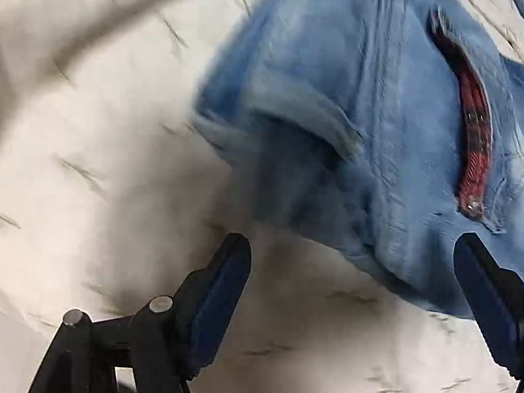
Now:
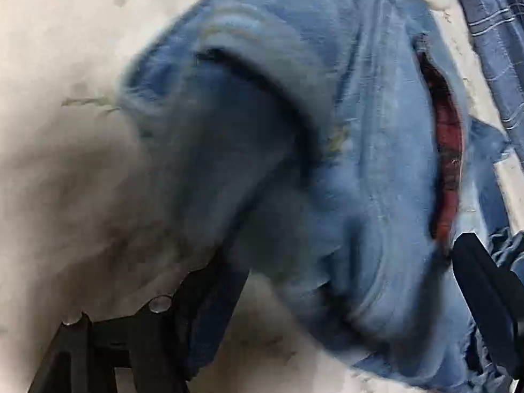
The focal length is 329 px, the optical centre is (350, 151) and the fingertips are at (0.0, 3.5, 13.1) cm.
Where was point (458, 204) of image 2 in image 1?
[491, 158]
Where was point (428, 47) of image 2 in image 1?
[442, 19]
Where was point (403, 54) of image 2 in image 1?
[410, 39]
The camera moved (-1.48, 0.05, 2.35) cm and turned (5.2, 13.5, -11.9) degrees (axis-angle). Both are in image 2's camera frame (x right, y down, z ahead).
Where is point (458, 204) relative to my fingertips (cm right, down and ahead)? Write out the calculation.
Match in image 1: (491, 158)
Lens distortion: too large to triangulate
Depth ≈ 13.7 cm
Right of the camera ≈ 4.7 cm
Down from the camera ≈ 2.3 cm
From the fingertips = (right, down, depth) - fingertips = (4.7, 2.3, 13.7) - (0.0, 3.5, 13.1) = (4.7, -1.2, 0.6) cm
Would closing now pinch that exact spot? maybe
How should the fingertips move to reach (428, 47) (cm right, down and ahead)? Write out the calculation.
Match in image 1: (442, 19)
Lens distortion: too large to triangulate
Depth ≈ 15.3 cm
Right of the camera ≈ 3.8 cm
Down from the camera ≈ -5.1 cm
From the fingertips = (right, down, depth) - fingertips = (3.8, -5.1, 15.3) - (0.0, 3.5, 13.1) = (3.8, -8.6, 2.2) cm
Would closing now pinch that exact spot? no
